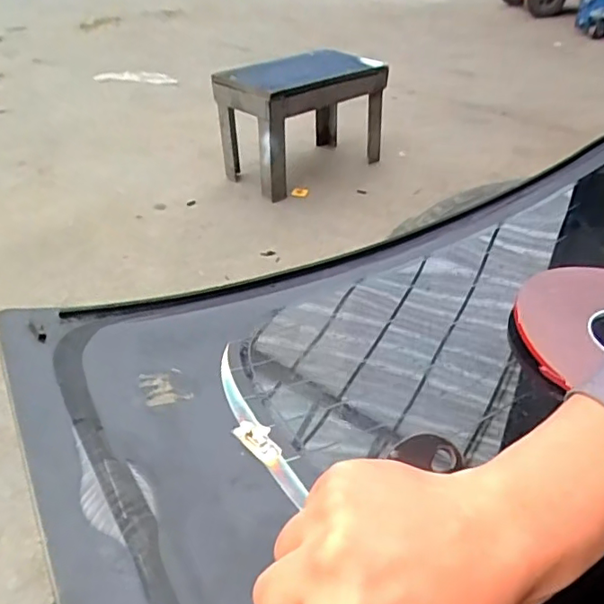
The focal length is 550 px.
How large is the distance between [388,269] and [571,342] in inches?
6.56

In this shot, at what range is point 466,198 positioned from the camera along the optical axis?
627 millimetres

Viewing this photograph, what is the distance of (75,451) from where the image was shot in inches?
11.66

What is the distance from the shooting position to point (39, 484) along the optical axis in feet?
0.893

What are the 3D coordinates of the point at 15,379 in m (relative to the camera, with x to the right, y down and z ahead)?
(-0.171, 0.046, 0.329)

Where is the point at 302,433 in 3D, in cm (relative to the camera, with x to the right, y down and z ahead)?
(0.0, 8.1, 34.1)

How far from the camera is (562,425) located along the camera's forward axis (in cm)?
24.3

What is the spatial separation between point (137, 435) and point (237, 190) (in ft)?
2.829

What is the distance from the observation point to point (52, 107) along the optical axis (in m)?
1.514

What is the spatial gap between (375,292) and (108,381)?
0.821ft

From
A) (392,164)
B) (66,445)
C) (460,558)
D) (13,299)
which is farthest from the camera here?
(392,164)

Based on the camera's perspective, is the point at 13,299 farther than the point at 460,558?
Yes

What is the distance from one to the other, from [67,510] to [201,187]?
0.918m

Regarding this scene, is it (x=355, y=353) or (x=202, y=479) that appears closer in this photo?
(x=202, y=479)

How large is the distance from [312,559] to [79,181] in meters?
1.122

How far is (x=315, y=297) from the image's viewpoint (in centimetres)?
47.1

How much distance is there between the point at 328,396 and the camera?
0.396 m

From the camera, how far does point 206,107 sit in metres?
1.432

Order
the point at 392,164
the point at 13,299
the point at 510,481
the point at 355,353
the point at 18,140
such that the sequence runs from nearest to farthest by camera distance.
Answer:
the point at 510,481, the point at 355,353, the point at 13,299, the point at 392,164, the point at 18,140

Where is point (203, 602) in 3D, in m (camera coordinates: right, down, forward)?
(-0.043, 0.131, 0.241)

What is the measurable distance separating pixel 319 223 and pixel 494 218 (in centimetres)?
45.1

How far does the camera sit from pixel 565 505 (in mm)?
218

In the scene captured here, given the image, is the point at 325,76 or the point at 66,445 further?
the point at 325,76
